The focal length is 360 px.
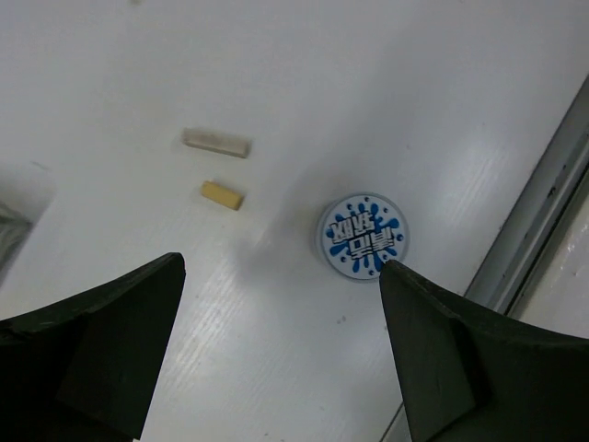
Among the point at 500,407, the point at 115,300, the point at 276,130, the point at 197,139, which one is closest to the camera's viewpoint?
the point at 500,407

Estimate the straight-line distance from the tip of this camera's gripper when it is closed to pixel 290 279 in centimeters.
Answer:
16.9

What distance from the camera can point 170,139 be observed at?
0.316 meters

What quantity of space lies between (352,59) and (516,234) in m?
0.217

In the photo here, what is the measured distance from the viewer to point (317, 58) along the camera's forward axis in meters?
0.323

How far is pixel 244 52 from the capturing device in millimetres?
321

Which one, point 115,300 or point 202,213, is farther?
point 202,213

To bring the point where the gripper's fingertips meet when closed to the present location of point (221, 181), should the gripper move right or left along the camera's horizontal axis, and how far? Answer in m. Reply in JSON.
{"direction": "left", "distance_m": 0.058}

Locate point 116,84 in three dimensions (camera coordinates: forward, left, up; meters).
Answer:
(0.317, 0.157, 0.124)

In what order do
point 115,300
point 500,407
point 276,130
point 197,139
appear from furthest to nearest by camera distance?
1. point 276,130
2. point 197,139
3. point 115,300
4. point 500,407

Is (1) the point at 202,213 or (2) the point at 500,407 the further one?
(1) the point at 202,213

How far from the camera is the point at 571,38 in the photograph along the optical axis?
13.10 inches

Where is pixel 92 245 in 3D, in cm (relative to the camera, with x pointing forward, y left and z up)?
(31.0, 17.5, -1.8)

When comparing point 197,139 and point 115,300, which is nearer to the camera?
point 115,300

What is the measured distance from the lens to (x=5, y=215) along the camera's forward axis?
290 millimetres

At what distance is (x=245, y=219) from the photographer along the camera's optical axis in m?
0.316

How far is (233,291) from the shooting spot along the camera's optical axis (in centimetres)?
31.3

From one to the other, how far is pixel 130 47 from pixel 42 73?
8.0cm

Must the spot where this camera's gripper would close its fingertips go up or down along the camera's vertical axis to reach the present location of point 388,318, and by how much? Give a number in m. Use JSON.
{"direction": "down", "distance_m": 0.019}

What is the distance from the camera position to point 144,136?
12.42 inches

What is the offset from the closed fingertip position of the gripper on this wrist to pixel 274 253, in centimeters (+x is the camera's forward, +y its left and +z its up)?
(16.6, 1.1, -0.9)

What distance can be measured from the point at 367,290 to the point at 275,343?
0.304ft

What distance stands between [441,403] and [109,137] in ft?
1.065

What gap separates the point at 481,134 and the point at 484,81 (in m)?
0.050

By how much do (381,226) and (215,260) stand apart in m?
0.146

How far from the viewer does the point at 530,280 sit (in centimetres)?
32.2

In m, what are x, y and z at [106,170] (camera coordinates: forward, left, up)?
(0.313, 0.164, 0.047)
